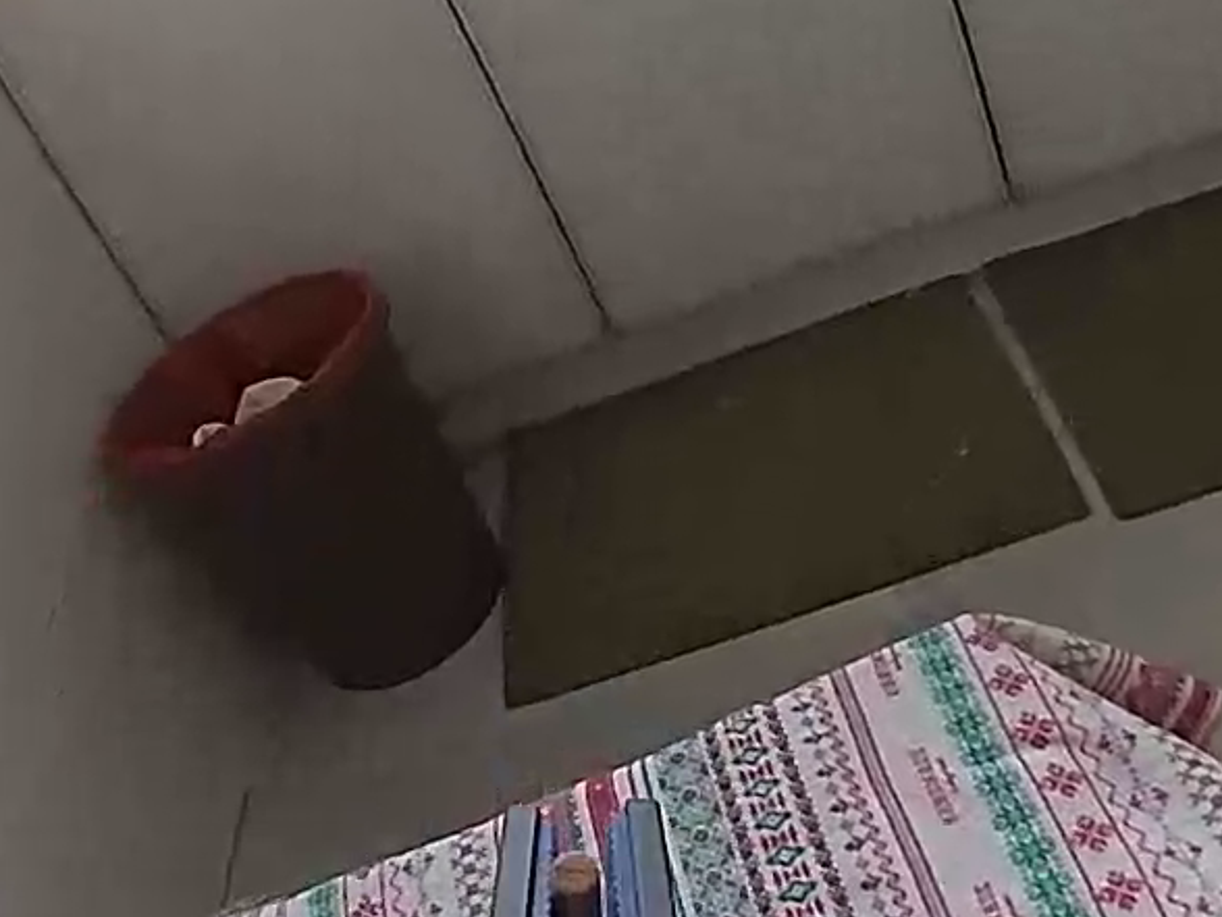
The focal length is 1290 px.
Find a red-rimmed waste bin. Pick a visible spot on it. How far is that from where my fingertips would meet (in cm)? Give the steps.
Where the fingertips would meet: at (595, 888), depth ≈ 12.9 cm
Red-rimmed waste bin: at (333, 516), depth ≈ 100.7 cm
Forward = object depth − fingertip depth = 100.7 − 12.9 = 87.8 cm
Right of the fingertips ≈ -20.1 cm
Down from the fingertips ≈ -5.1 cm
Total distance = √(forward² + right² + down²) = √(87.8² + (-20.1)² + (-5.1)²) = 90.2 cm
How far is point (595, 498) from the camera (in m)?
1.20
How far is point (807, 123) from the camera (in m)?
1.08
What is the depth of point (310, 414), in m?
0.94
